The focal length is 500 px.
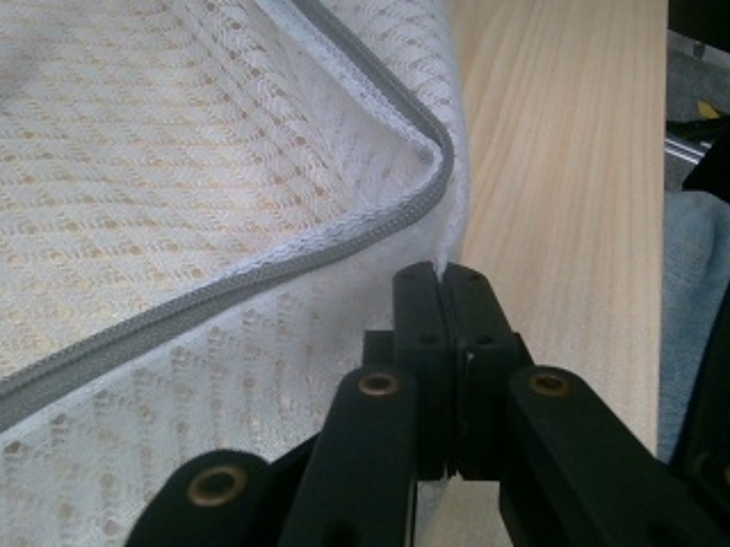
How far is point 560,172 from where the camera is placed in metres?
0.14

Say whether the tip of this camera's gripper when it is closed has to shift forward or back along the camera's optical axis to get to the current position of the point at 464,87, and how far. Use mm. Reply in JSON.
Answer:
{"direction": "forward", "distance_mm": 36}

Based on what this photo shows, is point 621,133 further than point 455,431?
Yes

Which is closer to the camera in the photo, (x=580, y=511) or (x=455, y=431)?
(x=580, y=511)

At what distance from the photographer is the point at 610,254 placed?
13.6 cm

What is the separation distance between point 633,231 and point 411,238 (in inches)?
2.95

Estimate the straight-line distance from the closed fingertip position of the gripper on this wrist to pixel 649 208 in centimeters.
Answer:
8.3

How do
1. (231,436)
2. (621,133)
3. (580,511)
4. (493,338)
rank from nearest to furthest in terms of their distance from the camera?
(580,511) < (493,338) < (231,436) < (621,133)

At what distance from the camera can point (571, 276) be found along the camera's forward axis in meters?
0.13

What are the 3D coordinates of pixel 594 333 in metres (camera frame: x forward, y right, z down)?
(0.125, 0.059, 0.016)

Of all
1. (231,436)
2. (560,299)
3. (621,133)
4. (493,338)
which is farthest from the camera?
(621,133)

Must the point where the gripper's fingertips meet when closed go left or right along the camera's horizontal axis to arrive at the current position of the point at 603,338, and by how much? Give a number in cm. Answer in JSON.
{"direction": "right", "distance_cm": 4.7}

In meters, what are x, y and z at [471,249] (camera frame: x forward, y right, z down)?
(0.119, 0.026, -0.006)

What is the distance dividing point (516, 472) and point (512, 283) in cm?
6.6

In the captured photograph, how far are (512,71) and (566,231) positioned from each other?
5.8 cm

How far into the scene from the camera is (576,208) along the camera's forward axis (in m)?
0.14

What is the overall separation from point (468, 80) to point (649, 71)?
74 mm

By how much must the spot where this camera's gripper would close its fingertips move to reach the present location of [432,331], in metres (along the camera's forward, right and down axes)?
(-0.036, -0.004, 0.001)

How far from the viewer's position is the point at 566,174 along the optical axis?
14.5 centimetres

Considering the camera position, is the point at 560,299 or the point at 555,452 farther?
the point at 560,299

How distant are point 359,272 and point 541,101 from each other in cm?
9.3

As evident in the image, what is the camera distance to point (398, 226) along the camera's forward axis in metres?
0.11

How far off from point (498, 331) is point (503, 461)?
0.064 ft

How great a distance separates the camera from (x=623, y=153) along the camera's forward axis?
0.501 ft

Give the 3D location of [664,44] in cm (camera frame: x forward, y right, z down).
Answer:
(18.0, 11.3, -8.6)

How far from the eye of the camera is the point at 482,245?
0.13 m

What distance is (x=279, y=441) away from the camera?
0.10 metres
